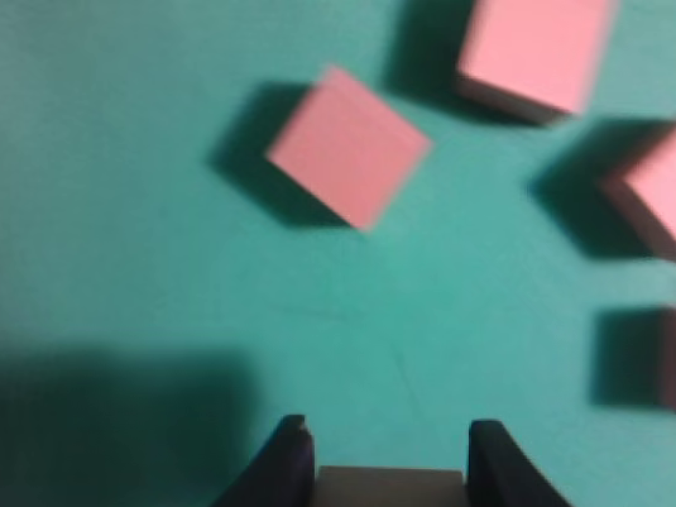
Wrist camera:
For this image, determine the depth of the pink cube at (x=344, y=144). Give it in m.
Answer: About 0.159 m.
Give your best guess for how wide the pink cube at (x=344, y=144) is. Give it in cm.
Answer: Looks like 3.2 cm.
